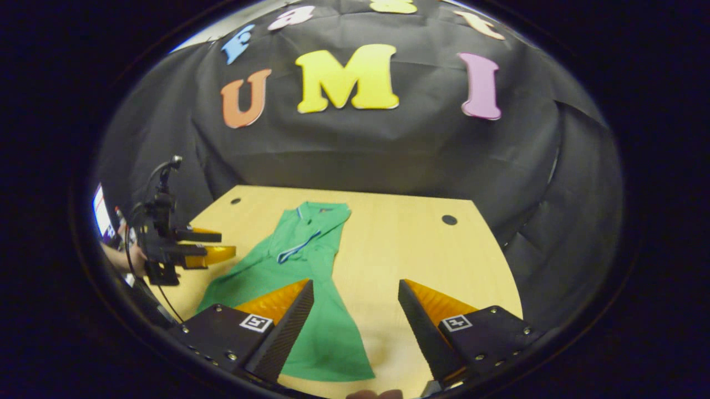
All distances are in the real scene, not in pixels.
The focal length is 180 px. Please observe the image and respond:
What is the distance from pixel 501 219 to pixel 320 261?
788 millimetres

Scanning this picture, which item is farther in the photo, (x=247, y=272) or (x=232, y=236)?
(x=232, y=236)

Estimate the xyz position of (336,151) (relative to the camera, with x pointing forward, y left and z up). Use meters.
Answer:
(0.603, 0.068, 0.217)

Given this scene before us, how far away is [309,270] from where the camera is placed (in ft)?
1.16

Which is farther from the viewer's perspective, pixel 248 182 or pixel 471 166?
pixel 248 182

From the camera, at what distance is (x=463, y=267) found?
1.106 feet

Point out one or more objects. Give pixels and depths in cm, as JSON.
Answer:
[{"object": "shirt", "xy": [299, 260], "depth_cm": 37.9}]

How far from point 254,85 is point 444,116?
0.75 meters

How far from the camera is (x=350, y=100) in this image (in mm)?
489

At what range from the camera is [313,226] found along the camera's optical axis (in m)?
0.49

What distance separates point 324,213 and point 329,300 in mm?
320

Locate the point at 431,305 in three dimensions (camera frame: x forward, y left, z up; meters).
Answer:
(0.092, -0.050, -0.075)

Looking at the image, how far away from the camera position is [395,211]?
561 millimetres

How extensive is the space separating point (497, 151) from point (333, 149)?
0.60 metres

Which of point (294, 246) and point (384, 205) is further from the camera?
point (384, 205)

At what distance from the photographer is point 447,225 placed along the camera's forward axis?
48.2 cm

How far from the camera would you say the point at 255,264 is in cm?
36.0

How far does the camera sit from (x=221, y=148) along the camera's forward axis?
660 mm
